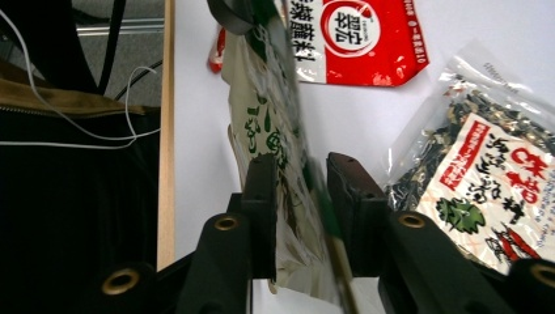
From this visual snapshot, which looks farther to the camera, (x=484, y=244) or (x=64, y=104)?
(x=64, y=104)

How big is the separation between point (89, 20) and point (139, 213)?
1297 millimetres

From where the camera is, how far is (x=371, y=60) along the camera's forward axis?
286 millimetres

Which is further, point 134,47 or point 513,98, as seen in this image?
point 134,47

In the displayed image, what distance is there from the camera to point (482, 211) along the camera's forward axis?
21.0cm

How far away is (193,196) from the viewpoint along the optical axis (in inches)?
8.75

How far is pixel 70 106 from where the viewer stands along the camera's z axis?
0.991 feet

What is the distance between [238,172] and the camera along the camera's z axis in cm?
22.4

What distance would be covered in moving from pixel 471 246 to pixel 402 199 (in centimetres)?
5.6

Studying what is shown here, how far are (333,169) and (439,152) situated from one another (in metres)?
0.177

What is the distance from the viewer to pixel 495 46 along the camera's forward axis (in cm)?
31.2

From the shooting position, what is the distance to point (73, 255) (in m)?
0.214

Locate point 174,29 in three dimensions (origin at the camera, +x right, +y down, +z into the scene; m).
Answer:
(-0.109, -0.136, 0.301)

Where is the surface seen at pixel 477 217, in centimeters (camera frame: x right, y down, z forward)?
(14.7, 4.5, 20.8)

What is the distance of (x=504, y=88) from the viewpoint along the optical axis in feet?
0.907

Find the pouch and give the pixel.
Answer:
(265, 131)

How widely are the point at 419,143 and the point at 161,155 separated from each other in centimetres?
21.8

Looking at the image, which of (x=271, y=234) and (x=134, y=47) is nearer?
(x=271, y=234)
